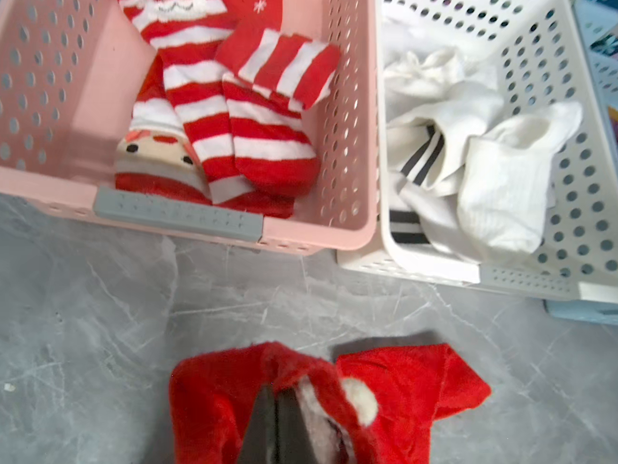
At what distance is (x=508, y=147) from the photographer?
0.25 metres

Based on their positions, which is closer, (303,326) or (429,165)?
(303,326)

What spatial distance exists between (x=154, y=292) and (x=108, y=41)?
195mm

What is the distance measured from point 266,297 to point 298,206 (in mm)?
73

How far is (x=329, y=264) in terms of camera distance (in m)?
0.26

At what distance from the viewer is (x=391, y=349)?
24.9cm

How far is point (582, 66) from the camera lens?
302mm

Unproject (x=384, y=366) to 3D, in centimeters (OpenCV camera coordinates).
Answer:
(5.3, 9.0, 23.8)

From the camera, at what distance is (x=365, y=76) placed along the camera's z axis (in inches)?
8.55

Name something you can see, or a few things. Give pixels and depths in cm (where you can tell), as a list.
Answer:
- white basket (590,173): 28.8 cm
- pink perforated plastic basket (39,84): 17.5 cm
- fuzzy red fabric sock (206,405)

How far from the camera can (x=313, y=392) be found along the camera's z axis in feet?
0.30

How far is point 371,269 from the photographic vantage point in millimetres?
257

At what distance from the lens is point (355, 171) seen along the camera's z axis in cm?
20.8

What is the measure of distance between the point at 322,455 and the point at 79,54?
0.28 metres

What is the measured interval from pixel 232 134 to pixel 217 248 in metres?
0.08

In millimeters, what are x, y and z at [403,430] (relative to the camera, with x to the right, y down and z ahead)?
(64, 128, 230)

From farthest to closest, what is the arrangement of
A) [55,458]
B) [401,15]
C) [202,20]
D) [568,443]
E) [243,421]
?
[401,15], [568,443], [202,20], [55,458], [243,421]

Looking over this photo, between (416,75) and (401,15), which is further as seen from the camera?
(401,15)
